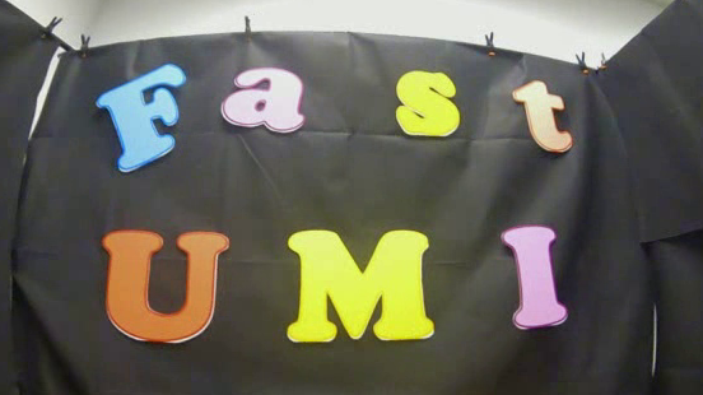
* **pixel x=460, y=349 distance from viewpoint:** 872 millimeters.
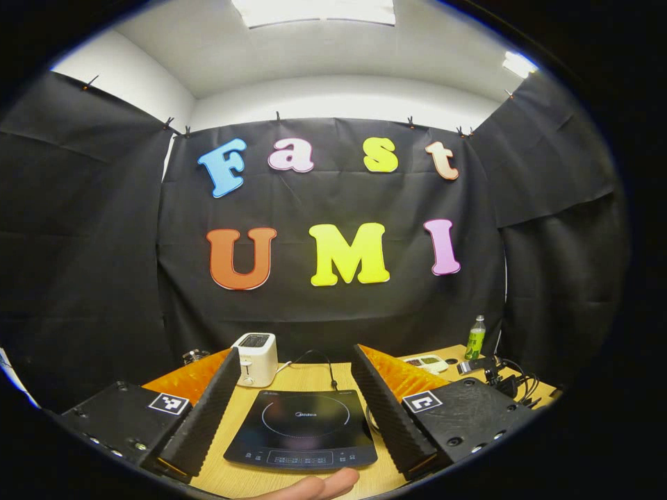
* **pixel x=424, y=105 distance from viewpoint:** 1296 millimeters.
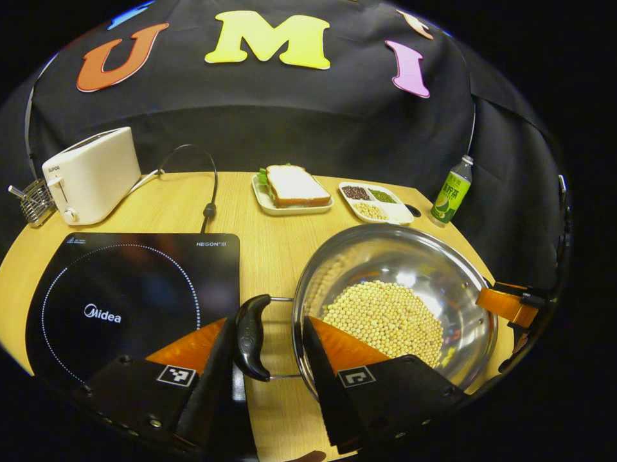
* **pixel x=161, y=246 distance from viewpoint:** 184 millimeters.
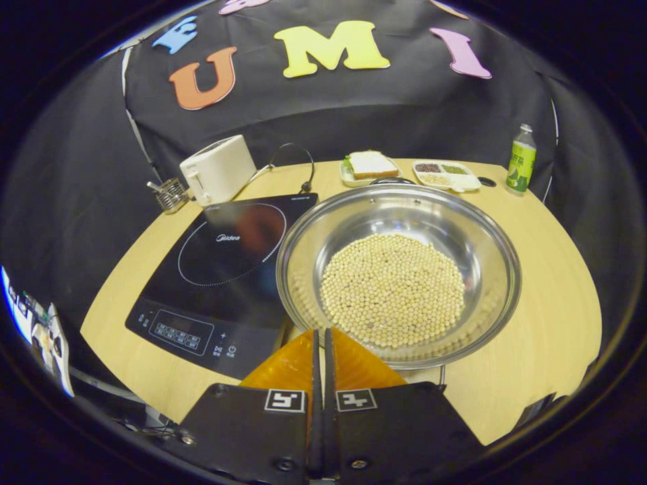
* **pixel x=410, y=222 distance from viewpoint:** 311 millimeters.
